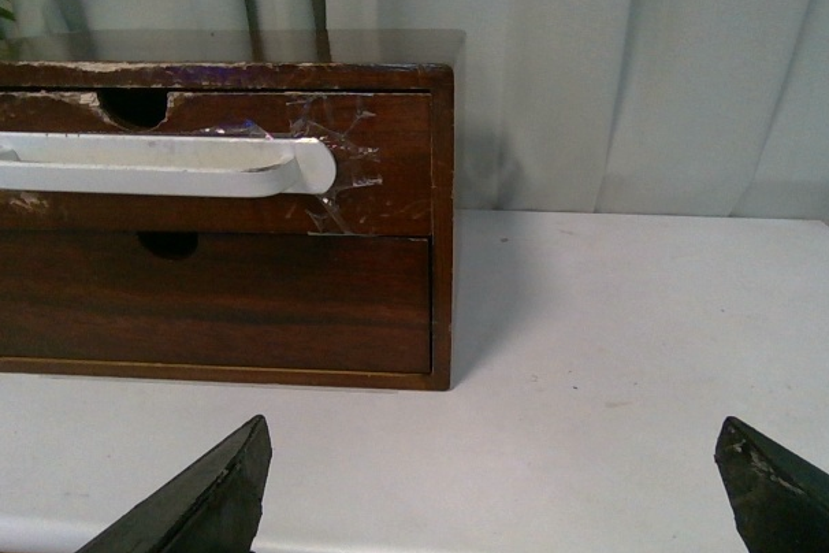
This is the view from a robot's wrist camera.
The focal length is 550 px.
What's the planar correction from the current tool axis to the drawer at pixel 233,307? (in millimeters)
144 mm left, then 110 mm down.
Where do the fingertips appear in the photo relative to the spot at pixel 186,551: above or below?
Above.
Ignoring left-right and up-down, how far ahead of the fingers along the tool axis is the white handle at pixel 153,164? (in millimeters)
225 mm.
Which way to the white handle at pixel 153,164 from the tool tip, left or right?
Left.
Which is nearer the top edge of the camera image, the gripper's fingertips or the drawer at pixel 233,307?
The drawer at pixel 233,307.
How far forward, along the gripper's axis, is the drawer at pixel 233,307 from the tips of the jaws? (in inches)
9.2 in.
